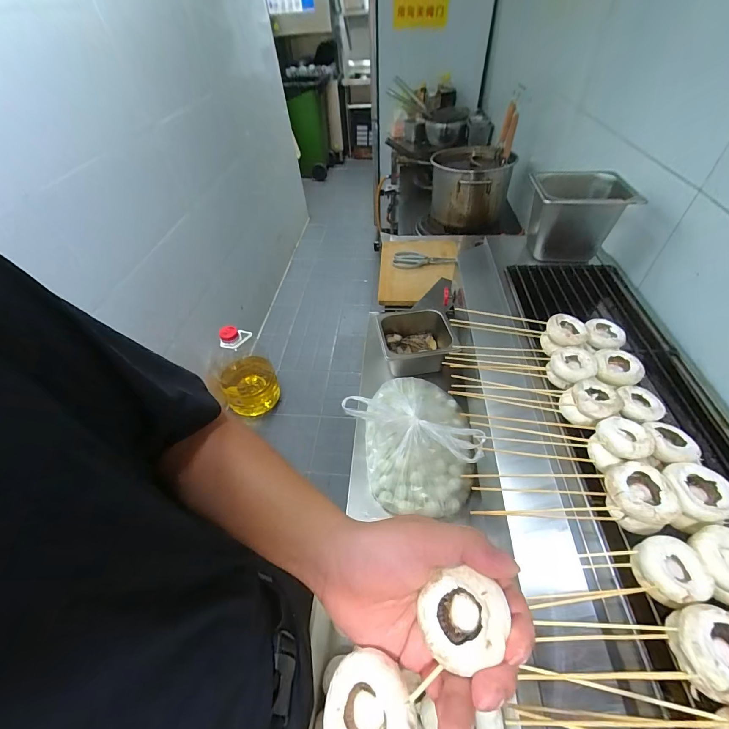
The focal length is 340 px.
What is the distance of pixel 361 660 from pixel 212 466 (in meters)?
0.18

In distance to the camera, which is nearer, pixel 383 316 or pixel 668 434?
pixel 668 434

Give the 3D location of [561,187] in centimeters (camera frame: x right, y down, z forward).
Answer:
(39.7, -35.7, 67.9)

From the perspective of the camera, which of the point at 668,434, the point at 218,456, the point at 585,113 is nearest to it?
the point at 218,456

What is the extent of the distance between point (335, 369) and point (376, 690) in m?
1.65

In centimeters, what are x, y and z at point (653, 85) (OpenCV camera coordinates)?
(96.4, -93.0, 112.2)

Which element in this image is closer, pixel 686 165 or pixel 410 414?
pixel 410 414

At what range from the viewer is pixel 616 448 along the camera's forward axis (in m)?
0.36

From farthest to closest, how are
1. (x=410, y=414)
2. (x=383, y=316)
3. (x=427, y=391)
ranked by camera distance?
1. (x=383, y=316)
2. (x=427, y=391)
3. (x=410, y=414)

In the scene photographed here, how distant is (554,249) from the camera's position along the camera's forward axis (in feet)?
2.19

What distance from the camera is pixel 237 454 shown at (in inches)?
11.88

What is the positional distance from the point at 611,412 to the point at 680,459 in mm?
72

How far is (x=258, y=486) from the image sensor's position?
286 millimetres

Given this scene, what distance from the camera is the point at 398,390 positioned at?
698mm

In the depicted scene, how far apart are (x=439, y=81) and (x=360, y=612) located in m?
2.07

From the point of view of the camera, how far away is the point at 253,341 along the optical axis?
1.55 metres

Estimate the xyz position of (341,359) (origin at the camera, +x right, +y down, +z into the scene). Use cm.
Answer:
(-12.6, -2.7, 188.0)

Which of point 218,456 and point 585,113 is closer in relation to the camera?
point 218,456

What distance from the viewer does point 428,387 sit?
716 mm

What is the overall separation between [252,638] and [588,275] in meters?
0.78

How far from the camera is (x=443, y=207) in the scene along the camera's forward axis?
3.954ft

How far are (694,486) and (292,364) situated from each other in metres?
1.75

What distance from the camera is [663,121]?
1236mm
